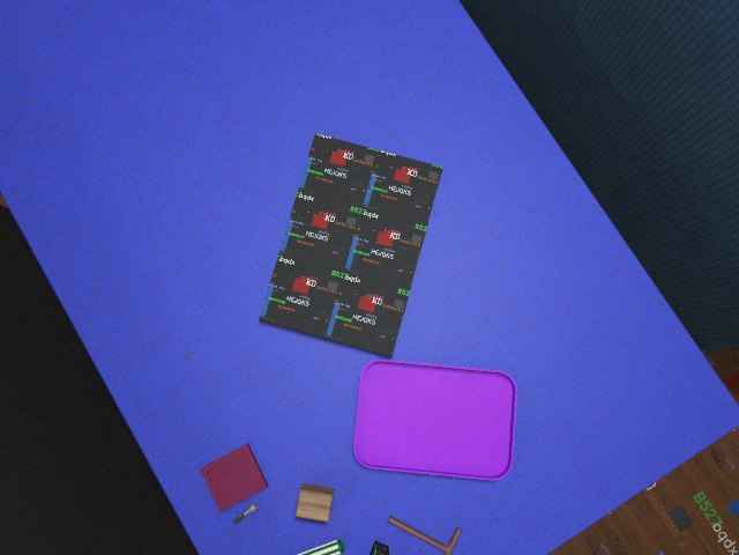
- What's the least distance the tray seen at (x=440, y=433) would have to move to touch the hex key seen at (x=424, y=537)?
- about 5.2cm
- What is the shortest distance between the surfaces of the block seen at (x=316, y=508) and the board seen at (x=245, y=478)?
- about 4.0cm
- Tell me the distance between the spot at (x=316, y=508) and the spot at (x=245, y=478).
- about 9.5cm
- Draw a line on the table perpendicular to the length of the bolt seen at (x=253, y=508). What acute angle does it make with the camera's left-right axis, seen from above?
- about 52°
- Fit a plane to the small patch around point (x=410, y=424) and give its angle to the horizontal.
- about 0°
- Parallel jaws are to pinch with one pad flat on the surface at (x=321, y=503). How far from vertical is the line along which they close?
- about 0°
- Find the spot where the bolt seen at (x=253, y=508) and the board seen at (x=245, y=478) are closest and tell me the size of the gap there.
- about 0.7cm
